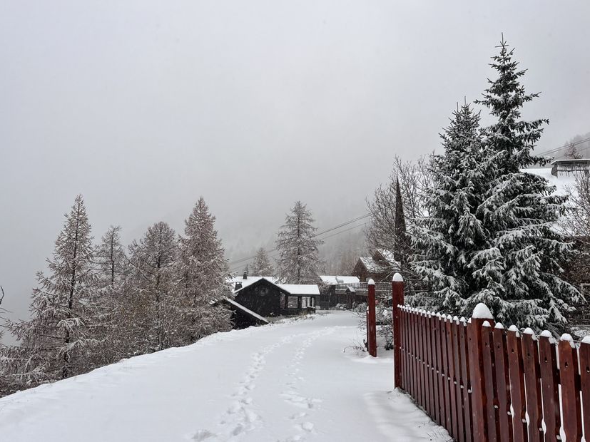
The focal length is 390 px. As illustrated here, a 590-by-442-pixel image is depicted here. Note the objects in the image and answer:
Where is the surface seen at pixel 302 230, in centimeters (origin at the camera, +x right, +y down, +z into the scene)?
(97, 139, 5548)

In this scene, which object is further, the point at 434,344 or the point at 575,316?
the point at 575,316

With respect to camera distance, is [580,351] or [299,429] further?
[299,429]

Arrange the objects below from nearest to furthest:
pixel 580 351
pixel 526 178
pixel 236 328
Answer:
pixel 580 351
pixel 526 178
pixel 236 328

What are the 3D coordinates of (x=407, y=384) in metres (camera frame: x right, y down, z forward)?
(1.76, 2.57, 6.16)

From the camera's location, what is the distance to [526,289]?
35.5 ft

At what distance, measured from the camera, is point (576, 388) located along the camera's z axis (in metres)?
2.41

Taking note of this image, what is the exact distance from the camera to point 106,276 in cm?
3714

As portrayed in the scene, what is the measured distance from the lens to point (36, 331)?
2104 cm

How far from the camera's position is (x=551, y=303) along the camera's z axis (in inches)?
429

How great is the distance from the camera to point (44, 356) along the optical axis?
2085cm

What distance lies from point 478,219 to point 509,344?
858 centimetres

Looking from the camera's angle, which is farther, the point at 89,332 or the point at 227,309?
the point at 227,309

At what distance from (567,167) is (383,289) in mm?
23441

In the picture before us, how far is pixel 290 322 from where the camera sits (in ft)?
103

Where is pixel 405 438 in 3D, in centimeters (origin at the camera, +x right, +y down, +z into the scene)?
(122, 241, 434)

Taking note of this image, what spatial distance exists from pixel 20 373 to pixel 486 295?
22.1 metres

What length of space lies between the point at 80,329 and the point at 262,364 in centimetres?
1633

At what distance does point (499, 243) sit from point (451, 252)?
47.6 inches

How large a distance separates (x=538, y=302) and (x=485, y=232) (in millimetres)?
2304

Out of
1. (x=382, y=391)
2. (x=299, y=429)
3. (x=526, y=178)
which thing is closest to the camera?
(x=299, y=429)

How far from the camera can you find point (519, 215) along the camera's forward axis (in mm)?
11612

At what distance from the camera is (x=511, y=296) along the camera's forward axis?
434 inches
